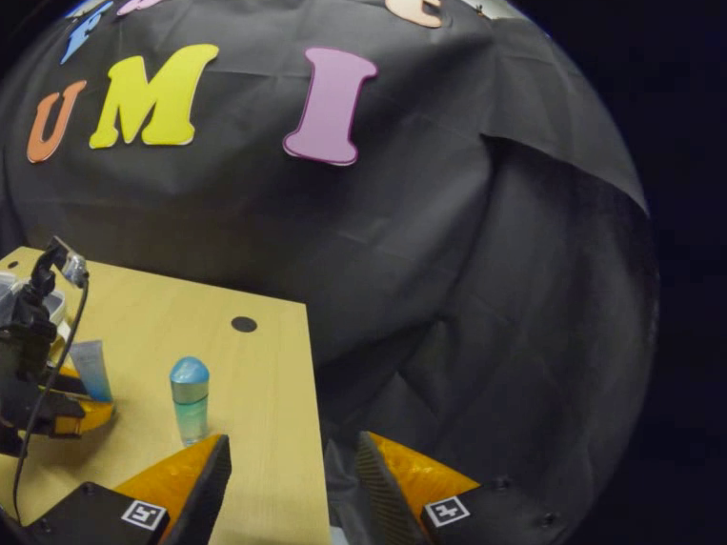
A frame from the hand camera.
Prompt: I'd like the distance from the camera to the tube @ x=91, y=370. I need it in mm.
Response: 246 millimeters

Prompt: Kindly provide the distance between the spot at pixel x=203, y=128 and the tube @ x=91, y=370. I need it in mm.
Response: 654 millimeters

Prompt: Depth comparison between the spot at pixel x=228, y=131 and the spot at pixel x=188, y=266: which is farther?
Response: the spot at pixel x=188, y=266

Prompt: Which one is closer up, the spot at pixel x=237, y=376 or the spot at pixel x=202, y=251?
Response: the spot at pixel x=237, y=376

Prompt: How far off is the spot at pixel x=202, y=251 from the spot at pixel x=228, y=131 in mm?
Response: 361 millimeters

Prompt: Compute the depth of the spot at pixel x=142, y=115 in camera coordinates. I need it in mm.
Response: 554 millimeters

